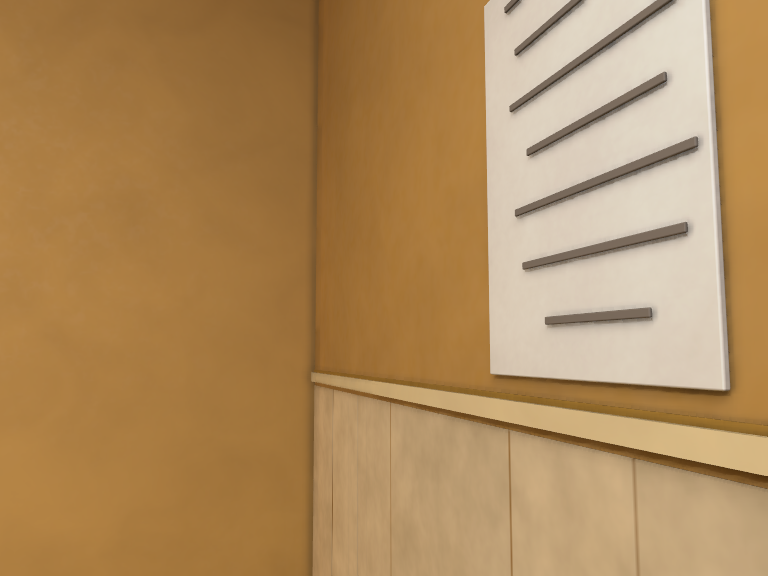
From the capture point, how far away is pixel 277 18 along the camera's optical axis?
2.571m

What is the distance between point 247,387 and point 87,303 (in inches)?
25.16

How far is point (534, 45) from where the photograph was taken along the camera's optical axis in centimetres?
101.2

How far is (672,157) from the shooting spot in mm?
724

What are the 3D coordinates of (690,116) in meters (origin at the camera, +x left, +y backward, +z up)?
(-0.337, -0.701, 0.189)

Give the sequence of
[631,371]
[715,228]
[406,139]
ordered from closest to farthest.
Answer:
[715,228]
[631,371]
[406,139]

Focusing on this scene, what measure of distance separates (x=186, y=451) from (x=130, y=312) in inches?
21.31

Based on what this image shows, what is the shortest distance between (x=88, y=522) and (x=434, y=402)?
59.67 inches

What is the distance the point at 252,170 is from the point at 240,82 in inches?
13.88

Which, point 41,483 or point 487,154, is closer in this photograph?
point 487,154

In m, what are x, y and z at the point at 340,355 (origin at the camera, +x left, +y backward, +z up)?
(0.145, -2.127, -0.225)

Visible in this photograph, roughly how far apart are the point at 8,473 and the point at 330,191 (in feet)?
4.758

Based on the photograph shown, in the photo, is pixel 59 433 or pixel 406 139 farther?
pixel 59 433

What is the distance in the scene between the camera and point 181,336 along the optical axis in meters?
2.338

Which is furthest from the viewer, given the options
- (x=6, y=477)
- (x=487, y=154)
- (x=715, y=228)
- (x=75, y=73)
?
(x=75, y=73)

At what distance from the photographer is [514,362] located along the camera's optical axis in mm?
1040

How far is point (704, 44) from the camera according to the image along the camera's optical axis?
686mm

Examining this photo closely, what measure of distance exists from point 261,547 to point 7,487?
88.5 cm

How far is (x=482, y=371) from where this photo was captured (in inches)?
45.90

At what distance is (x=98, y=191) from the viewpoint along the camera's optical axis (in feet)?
7.526

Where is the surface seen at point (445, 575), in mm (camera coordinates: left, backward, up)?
(-124, -1285, -580)

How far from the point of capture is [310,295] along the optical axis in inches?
98.71
